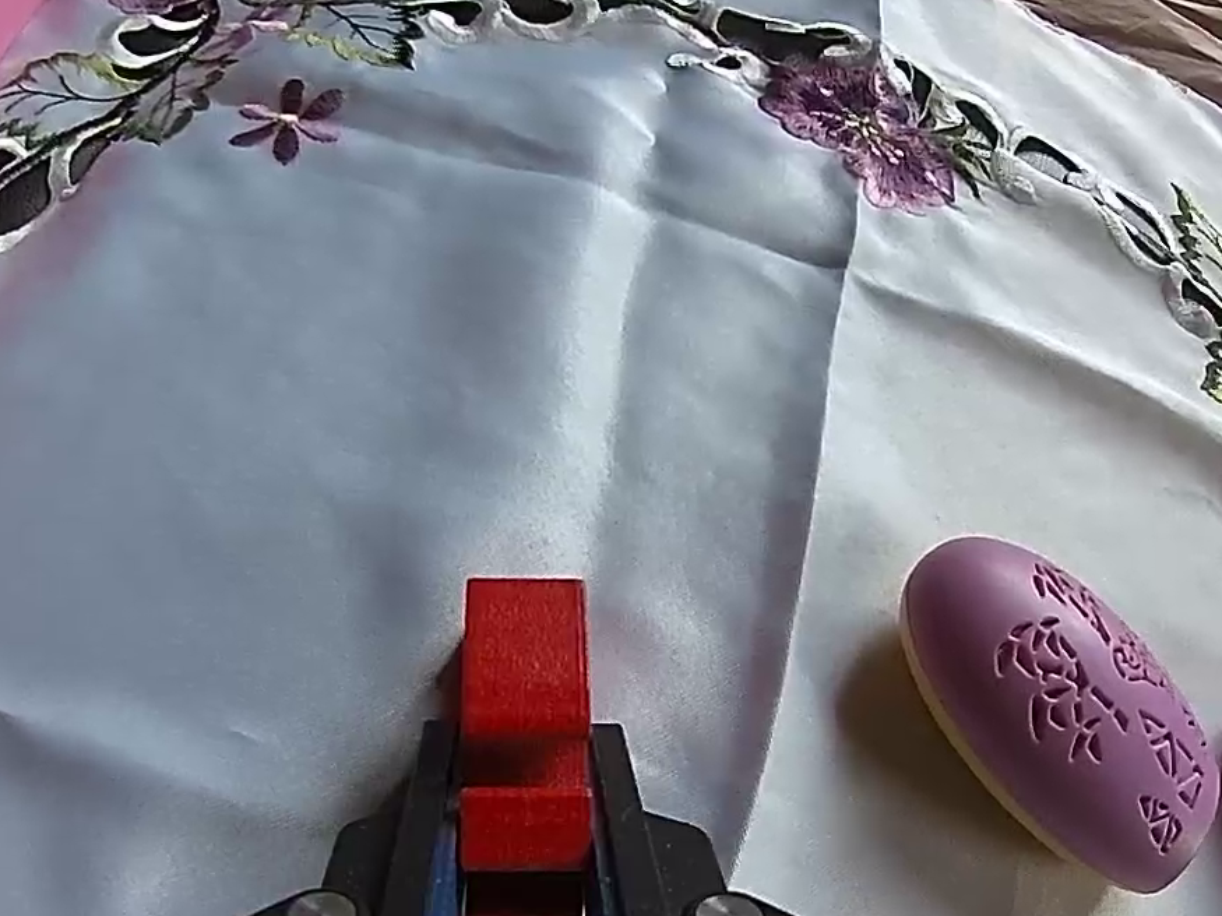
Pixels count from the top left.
Prompt: Taking min over x of the image's centre point and the oval purple carved case near column 1038, row 679, which would be picked, the object or the centre?
Response: the centre

Prompt: Suppose the image is mirrored so that its top and bottom trade places. Is the oval purple carved case near column 1038, row 679 then on the right or left side?
Response: right

